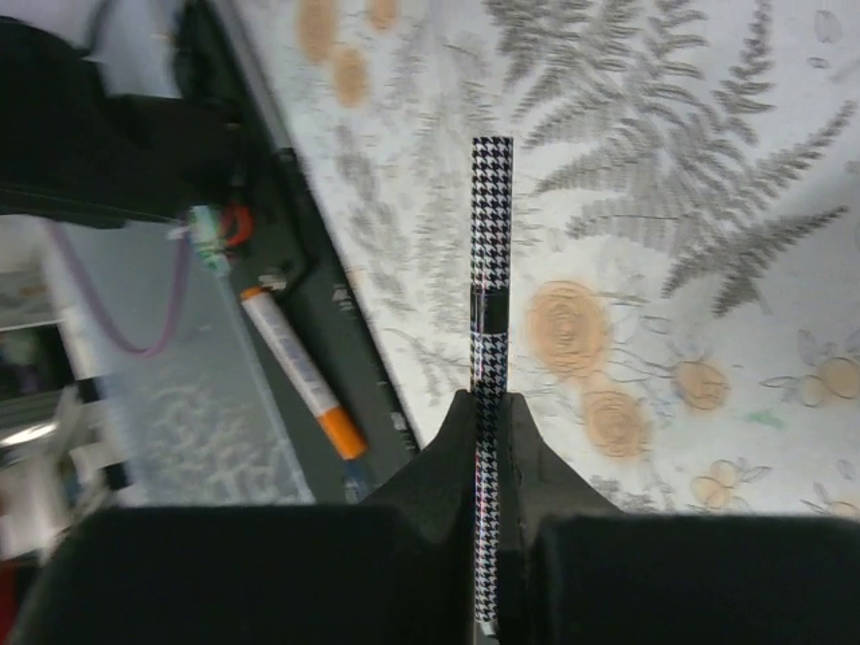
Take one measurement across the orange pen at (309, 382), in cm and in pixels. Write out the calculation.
Physical span ≈ 12.4 cm
Edge pixels: (249, 289), (358, 457)
Span in the image = √((358 - 249)² + (457 - 289)²) = 200 px
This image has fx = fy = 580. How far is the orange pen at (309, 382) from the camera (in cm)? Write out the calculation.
Distance = focal length · physical span / span in the image = 580 · 12.4 / 200 = 36.0 cm
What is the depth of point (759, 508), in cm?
19.4
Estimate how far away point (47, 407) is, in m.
1.854
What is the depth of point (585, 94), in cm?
21.0
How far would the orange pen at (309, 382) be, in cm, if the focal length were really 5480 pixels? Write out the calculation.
Distance = focal length · physical span / span in the image = 5480 · 12.4 / 200 = 339.8 cm
